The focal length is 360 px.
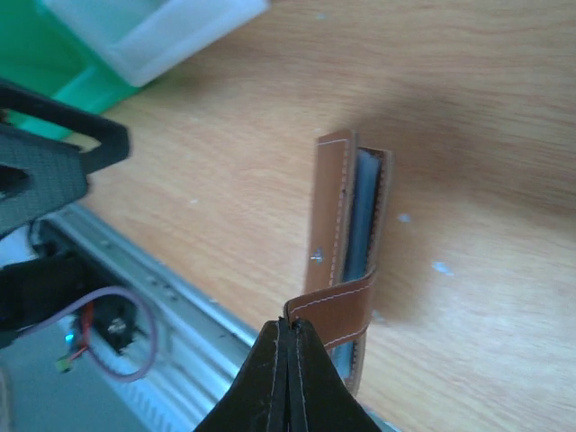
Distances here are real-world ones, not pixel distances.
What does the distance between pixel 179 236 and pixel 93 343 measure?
0.181 metres

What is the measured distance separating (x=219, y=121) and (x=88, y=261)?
22.3 centimetres

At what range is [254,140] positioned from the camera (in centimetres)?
22.8

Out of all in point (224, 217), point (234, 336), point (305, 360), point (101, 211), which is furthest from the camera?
point (101, 211)

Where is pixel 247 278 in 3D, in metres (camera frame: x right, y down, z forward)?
(-0.027, 0.045, 0.247)

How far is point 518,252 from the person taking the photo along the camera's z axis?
5.93 inches

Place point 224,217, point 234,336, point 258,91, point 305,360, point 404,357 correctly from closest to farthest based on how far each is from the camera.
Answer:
point 305,360 → point 404,357 → point 258,91 → point 224,217 → point 234,336

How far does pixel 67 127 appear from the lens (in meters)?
0.170

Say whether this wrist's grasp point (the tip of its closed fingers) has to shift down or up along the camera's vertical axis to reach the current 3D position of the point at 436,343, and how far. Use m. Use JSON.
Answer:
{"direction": "down", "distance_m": 0.031}

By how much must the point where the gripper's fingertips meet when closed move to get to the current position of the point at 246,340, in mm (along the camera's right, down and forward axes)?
(-31, 65, 180)

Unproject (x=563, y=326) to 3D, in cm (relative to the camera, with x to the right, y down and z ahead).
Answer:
(11.5, 4.7, 14.5)

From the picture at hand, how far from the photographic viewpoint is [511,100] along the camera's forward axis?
0.146m

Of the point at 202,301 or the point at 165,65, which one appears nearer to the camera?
the point at 165,65

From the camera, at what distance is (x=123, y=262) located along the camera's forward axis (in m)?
0.342

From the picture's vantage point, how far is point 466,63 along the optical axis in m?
0.154

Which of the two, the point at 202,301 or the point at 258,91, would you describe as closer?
the point at 258,91

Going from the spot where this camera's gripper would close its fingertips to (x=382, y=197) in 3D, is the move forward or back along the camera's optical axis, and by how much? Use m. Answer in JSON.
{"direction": "forward", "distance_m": 0.079}

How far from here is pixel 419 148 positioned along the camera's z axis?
0.169 m

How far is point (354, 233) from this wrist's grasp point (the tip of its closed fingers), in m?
0.083

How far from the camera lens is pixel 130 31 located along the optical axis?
23.6 centimetres

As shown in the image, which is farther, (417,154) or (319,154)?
(319,154)

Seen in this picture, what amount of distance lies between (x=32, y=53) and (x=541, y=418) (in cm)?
42.4

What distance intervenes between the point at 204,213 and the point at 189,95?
87 mm

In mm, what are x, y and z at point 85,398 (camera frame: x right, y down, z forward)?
(-234, 217, 411)

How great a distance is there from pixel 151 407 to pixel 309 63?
0.326m

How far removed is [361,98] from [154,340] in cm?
25.8

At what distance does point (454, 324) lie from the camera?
6.68 inches
